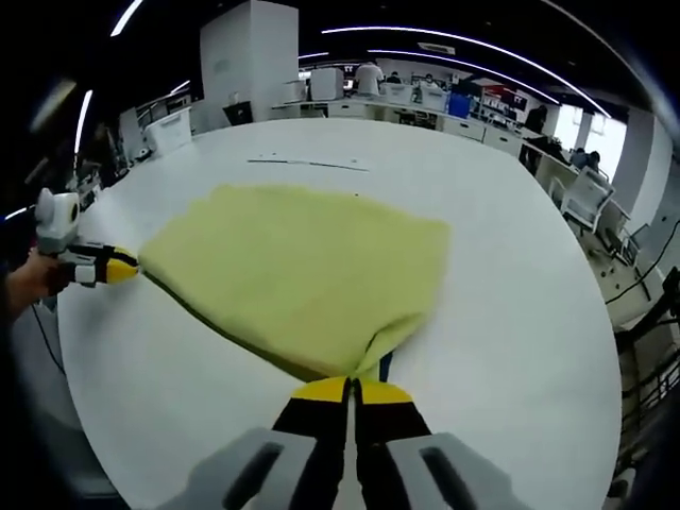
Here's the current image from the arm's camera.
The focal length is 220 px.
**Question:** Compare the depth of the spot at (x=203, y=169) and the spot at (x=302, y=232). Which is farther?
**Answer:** spot at (x=203, y=169)

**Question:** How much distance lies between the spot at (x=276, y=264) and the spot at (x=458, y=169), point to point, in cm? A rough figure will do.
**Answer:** 43

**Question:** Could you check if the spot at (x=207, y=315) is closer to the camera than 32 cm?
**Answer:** Yes.

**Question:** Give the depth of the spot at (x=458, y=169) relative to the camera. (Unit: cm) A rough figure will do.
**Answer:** 41

